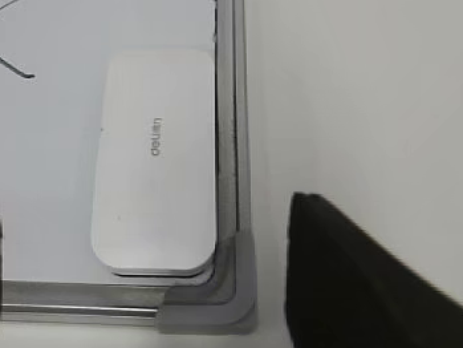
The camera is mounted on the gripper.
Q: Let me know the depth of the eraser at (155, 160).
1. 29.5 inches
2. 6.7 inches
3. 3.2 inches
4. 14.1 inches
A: 4
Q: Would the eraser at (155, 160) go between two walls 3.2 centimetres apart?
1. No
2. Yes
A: 1
